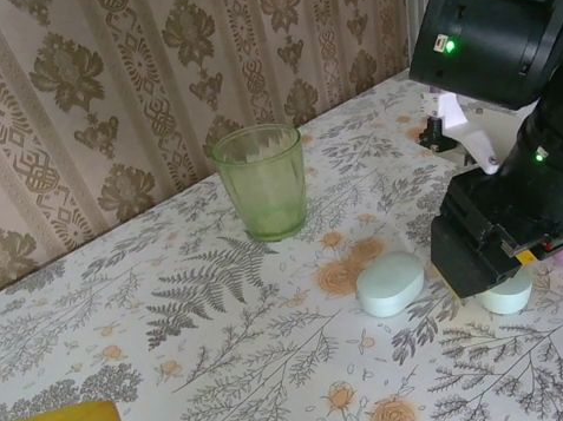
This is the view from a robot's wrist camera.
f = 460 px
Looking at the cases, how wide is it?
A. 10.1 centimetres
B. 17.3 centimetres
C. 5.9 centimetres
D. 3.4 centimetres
C.
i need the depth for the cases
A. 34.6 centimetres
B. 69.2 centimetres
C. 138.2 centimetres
A.
